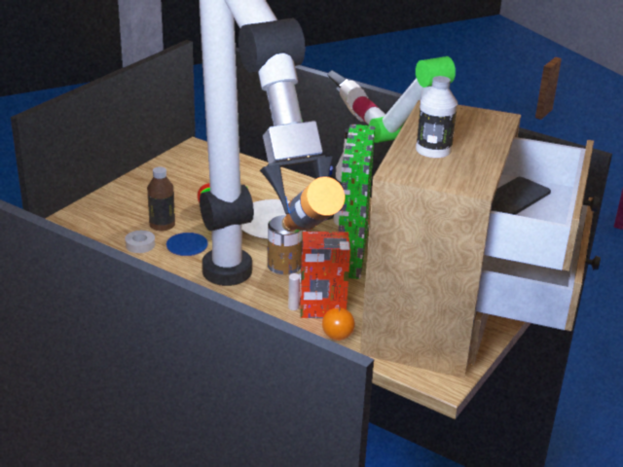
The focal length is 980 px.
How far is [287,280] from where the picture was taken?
207.0cm

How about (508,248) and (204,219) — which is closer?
(508,248)

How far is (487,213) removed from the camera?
64.33 inches

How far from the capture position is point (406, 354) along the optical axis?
1.833 meters

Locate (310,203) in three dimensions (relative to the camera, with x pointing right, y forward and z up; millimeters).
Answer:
(-2, 1511, 46)

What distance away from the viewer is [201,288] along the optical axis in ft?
4.686

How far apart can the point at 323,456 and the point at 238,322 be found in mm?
230

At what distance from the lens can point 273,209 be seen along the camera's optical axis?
2303 millimetres

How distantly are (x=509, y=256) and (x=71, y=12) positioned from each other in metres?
3.529

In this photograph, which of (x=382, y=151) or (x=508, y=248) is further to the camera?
(x=382, y=151)

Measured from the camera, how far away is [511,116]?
6.261 ft

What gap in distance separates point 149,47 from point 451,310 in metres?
3.251

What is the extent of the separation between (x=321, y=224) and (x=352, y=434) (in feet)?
3.144

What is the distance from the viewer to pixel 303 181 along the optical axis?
8.015 feet

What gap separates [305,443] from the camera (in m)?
1.426

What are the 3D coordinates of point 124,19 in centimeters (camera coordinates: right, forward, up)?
(-86.1, 452.2, 98.1)

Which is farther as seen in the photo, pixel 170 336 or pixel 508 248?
pixel 508 248
